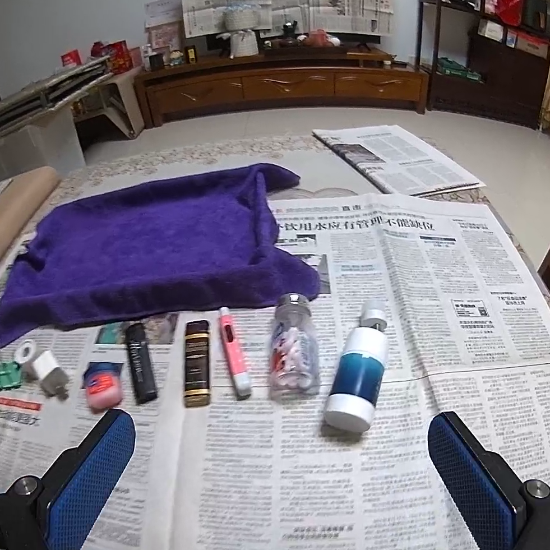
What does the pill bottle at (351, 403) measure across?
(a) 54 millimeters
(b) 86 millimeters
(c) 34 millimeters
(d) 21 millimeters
c
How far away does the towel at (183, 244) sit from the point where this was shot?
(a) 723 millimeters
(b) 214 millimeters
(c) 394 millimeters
c
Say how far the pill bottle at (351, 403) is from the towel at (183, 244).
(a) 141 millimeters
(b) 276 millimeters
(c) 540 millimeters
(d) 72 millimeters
b
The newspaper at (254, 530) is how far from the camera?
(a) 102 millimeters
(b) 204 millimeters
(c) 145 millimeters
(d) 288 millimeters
b
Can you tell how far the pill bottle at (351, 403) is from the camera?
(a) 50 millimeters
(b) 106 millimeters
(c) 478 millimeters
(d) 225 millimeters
d
